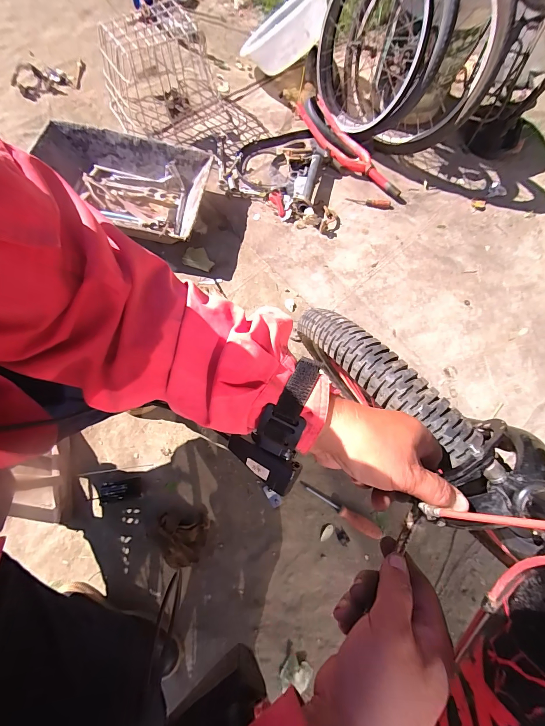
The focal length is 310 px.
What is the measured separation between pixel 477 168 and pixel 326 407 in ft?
4.04

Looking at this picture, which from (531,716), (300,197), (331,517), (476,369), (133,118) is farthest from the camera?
(133,118)

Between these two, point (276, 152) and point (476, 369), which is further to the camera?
point (276, 152)

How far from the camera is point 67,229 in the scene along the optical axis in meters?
0.20

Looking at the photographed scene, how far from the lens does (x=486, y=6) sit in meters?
0.78

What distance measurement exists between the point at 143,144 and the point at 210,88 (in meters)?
0.40

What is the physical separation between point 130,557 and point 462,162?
1477mm

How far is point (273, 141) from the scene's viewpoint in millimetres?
1011

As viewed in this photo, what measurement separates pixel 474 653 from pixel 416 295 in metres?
0.84

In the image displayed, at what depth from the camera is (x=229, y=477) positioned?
2.358 ft

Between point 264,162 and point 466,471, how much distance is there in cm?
109.7

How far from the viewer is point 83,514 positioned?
661 millimetres

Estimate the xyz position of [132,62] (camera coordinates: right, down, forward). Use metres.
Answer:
(-0.436, -0.940, 0.967)

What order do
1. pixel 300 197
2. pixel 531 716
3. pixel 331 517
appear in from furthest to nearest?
pixel 300 197, pixel 331 517, pixel 531 716

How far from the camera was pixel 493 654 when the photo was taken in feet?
0.70

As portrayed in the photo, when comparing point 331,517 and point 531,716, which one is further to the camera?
point 331,517

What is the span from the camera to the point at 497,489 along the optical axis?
26.2cm

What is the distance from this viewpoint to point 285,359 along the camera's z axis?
258 millimetres

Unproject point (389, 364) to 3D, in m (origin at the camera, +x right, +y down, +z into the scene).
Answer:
(0.128, 0.001, 0.339)

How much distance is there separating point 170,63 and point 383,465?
133.1 cm

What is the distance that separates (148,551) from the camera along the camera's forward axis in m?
0.64

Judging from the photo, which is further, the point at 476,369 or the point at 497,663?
the point at 476,369

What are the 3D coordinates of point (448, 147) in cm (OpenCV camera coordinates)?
(59.2, -72.4, 104.1)
